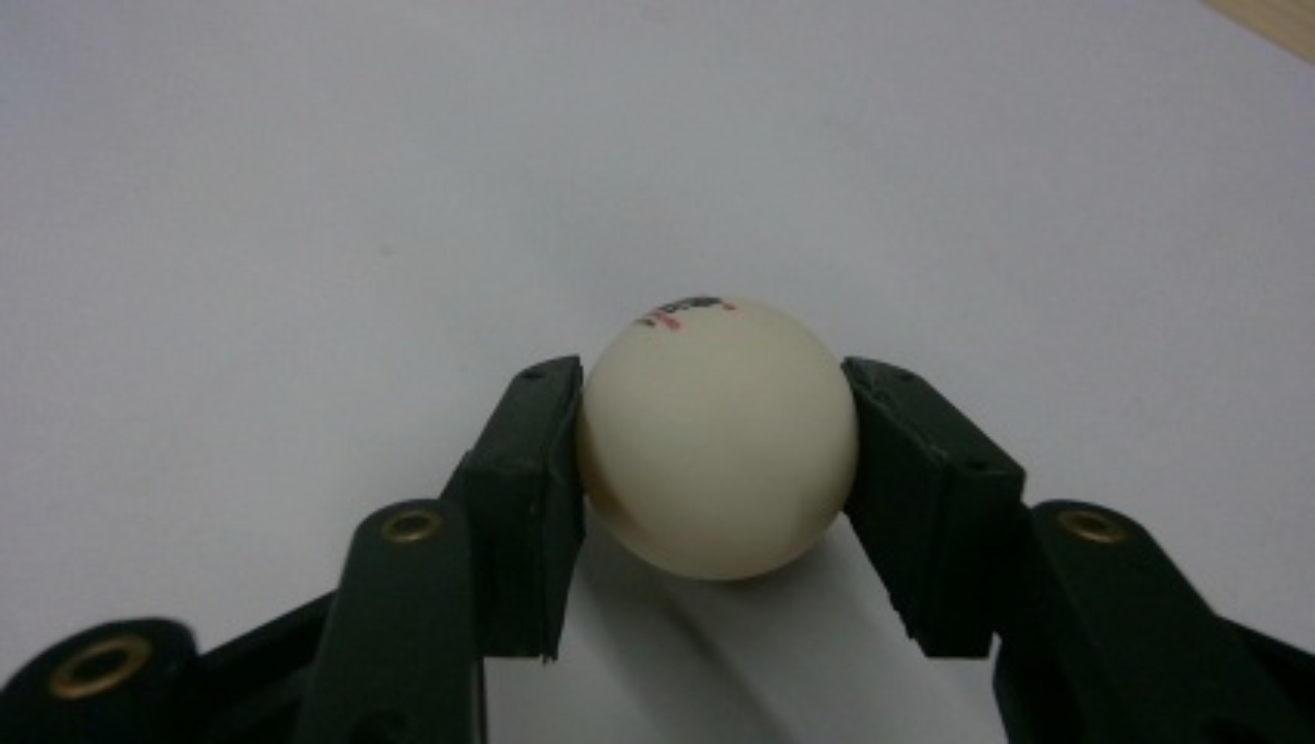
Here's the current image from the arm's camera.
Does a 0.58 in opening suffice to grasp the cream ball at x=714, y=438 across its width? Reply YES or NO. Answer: NO.
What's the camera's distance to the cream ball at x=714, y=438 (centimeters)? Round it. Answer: 7
